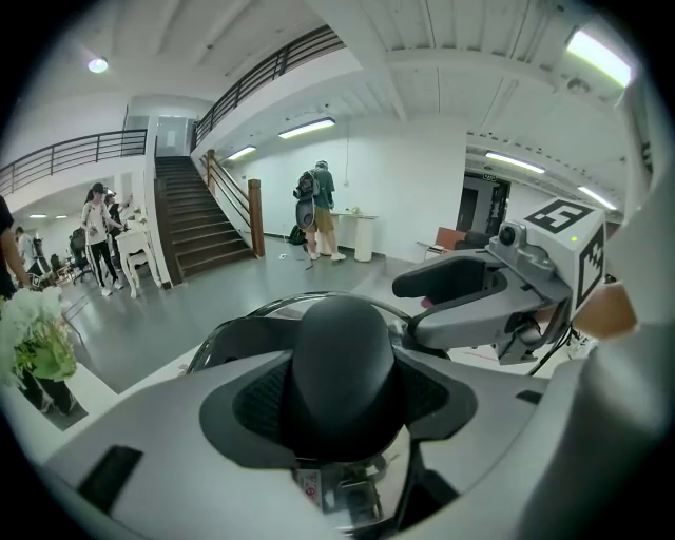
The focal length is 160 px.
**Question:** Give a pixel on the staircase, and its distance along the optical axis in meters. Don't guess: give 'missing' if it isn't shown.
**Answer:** (x=200, y=228), 2.18 m

